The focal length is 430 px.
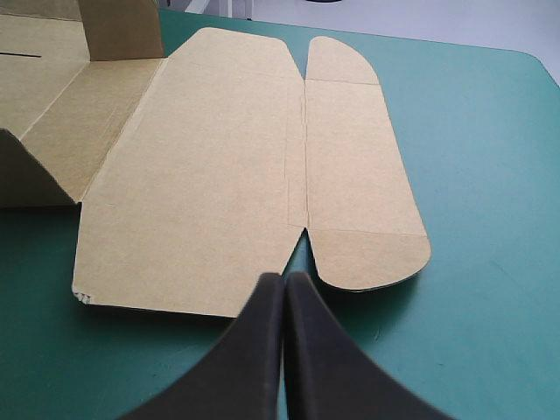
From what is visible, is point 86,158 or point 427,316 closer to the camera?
point 427,316

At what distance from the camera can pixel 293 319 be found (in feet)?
0.305

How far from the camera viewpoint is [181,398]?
63 millimetres

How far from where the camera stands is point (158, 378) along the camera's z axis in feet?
0.848

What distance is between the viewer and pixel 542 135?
50.4 centimetres

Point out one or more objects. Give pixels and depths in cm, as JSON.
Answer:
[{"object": "wide lid panel", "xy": [192, 175], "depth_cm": 40.8}, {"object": "side wall", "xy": [26, 171], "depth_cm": 30.8}]

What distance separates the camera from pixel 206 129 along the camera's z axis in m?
0.465

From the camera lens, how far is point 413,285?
326mm

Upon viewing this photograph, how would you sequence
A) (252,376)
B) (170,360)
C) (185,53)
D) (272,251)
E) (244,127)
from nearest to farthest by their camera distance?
1. (252,376)
2. (170,360)
3. (272,251)
4. (244,127)
5. (185,53)

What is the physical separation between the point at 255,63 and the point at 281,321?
1.747 feet

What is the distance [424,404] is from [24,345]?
0.278 metres

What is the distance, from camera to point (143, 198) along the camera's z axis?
374 mm

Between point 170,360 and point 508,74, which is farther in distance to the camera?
point 508,74

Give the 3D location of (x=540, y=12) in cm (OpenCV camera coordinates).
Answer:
(51.4, -34.7, 85.5)

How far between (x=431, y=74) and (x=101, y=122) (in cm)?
43.0

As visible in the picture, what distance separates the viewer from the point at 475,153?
0.463 metres

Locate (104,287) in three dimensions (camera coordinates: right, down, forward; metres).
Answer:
(-0.118, 0.066, 0.295)

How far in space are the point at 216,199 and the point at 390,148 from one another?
0.645 ft
